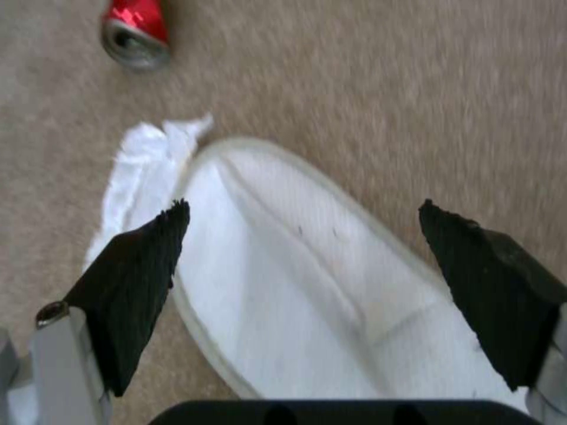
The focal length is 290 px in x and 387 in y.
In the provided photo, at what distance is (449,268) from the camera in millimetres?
104

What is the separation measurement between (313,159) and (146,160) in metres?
0.146

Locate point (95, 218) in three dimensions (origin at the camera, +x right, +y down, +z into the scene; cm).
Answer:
(-16.7, 0.3, 25.6)

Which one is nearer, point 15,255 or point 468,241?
point 468,241

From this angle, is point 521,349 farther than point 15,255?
No

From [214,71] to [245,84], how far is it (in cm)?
3.6

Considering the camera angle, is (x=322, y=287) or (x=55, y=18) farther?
(x=55, y=18)

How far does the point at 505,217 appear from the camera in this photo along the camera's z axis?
19.3 cm

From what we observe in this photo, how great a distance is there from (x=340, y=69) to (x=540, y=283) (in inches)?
8.08

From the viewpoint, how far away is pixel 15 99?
319 mm

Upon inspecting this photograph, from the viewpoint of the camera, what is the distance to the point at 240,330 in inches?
8.10

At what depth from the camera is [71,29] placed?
1.088 feet

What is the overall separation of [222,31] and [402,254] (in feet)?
0.755

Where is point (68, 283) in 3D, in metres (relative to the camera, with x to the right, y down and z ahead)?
(-0.181, 0.044, 0.241)

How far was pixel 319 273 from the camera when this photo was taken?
0.204 m

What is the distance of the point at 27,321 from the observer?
0.240 metres

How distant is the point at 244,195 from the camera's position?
0.228 m

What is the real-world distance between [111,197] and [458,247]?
0.260 metres

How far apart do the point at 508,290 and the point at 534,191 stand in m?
0.162

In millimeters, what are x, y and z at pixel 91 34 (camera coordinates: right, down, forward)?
(-216, -152, 322)

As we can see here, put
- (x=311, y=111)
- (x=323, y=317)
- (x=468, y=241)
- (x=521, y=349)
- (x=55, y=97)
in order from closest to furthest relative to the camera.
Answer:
(x=521, y=349)
(x=468, y=241)
(x=323, y=317)
(x=311, y=111)
(x=55, y=97)

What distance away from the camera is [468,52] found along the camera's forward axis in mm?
229

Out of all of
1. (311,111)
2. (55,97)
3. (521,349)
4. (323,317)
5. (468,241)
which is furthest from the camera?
(55,97)
